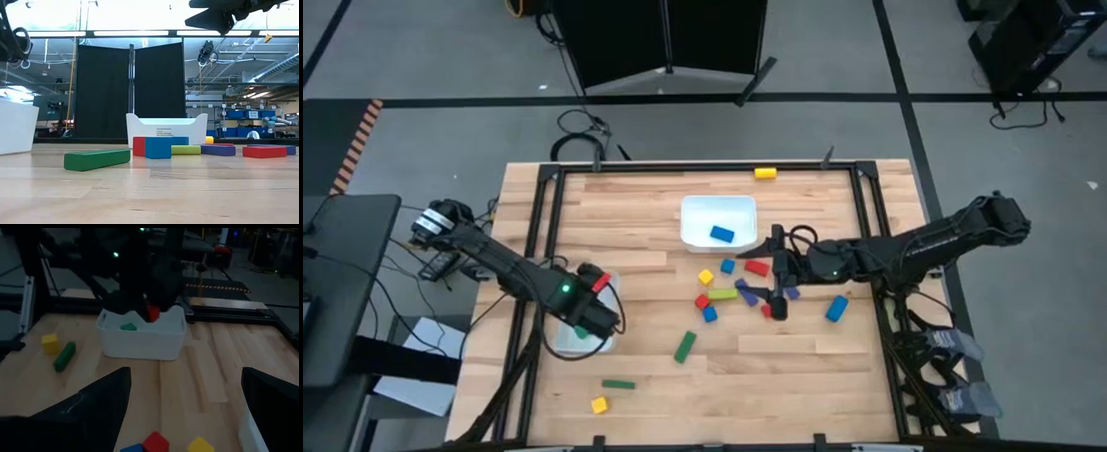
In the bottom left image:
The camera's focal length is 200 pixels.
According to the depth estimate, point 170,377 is 43 cm from the camera.
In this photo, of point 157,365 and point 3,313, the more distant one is point 3,313.
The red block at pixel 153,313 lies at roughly 45 cm from the camera.
